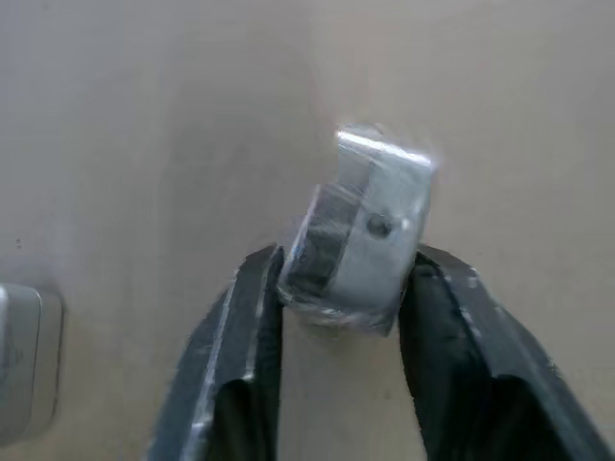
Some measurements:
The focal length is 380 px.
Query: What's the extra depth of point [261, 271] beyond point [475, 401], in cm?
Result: 2.0
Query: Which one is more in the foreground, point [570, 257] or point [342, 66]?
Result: point [570, 257]
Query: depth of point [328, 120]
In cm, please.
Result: 12.8
